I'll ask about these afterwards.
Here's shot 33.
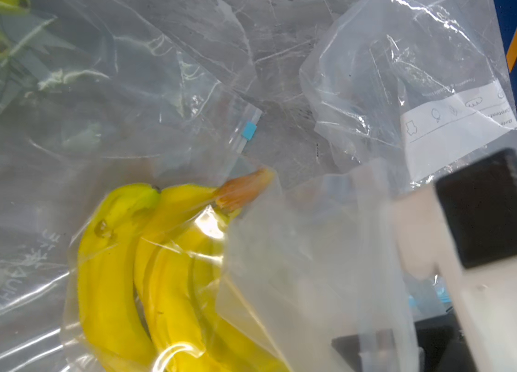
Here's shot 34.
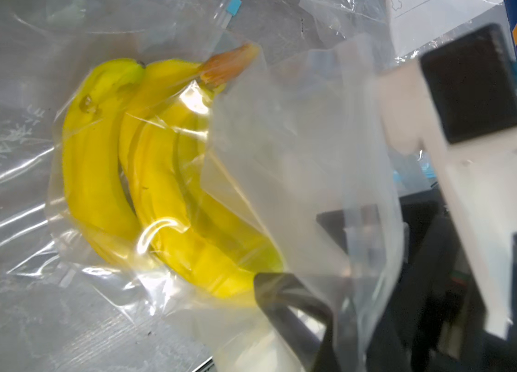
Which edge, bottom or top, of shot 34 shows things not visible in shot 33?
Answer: bottom
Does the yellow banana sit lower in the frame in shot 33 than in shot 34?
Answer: yes
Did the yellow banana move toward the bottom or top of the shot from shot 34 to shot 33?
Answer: bottom
